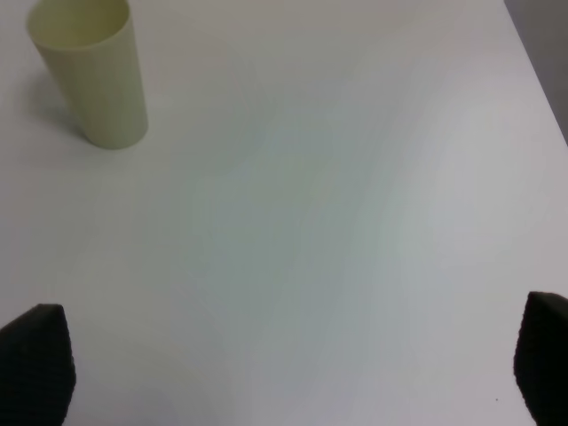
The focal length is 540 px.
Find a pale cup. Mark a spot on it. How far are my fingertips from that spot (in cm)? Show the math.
Where the fingertips would meet: at (297, 348), depth: about 12.0 cm
Pale cup: at (89, 75), depth: about 38.1 cm
Ahead = object depth - fingertip depth = 38.1 - 12.0 = 26.1 cm
Right of the fingertips: about -14.0 cm
Down from the fingertips: about -12.6 cm
Total distance = sqrt(ahead^2 + right^2 + down^2) = sqrt(26.1^2 + (-14.0)^2 + (-12.6)^2) = 32.2 cm
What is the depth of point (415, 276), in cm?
40.6
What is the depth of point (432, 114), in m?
0.519
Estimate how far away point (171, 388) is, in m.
0.343
